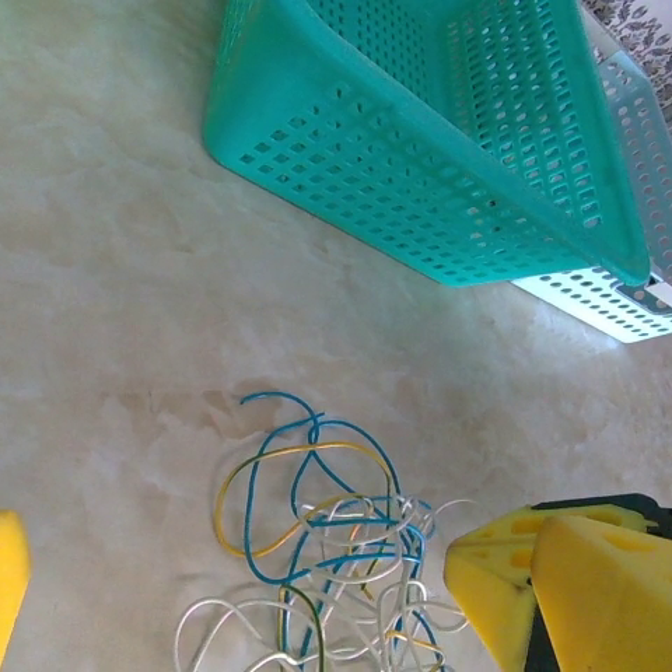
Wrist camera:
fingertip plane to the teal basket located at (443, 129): 0.15 m
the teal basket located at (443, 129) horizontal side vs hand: right
